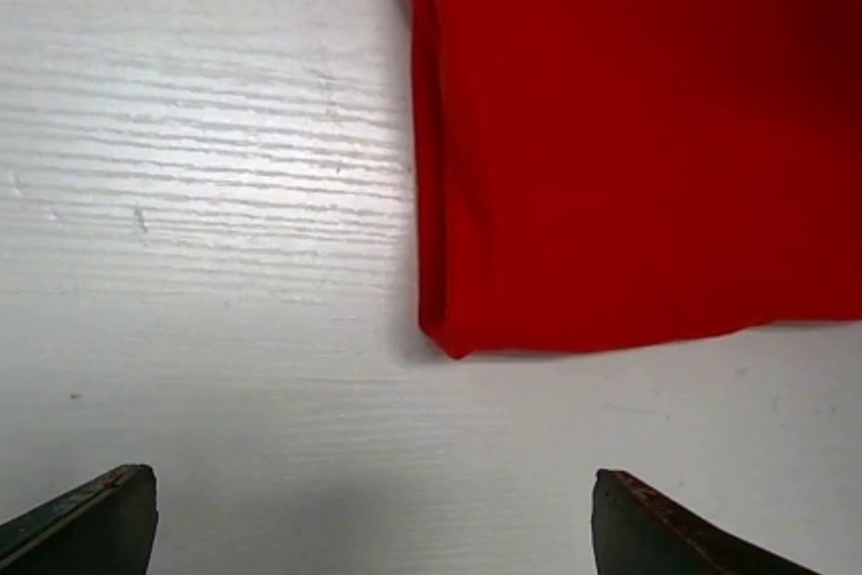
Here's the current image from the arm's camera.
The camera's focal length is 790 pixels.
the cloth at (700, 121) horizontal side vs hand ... Right.
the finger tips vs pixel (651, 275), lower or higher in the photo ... Lower.
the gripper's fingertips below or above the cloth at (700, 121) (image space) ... Below.
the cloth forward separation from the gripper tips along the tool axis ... 136 mm.
